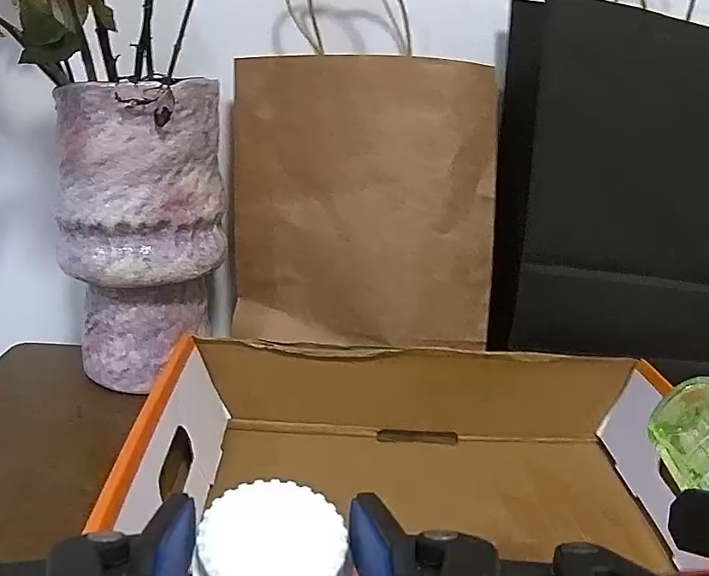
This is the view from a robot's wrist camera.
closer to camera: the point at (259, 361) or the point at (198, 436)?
point at (198, 436)
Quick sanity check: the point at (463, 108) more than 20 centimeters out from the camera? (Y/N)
Y.
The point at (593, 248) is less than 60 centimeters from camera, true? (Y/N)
Y.
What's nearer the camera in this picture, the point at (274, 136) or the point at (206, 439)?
point at (206, 439)
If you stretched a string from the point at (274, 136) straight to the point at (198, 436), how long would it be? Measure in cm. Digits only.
24.0
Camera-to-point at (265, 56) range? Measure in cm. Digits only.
47.2
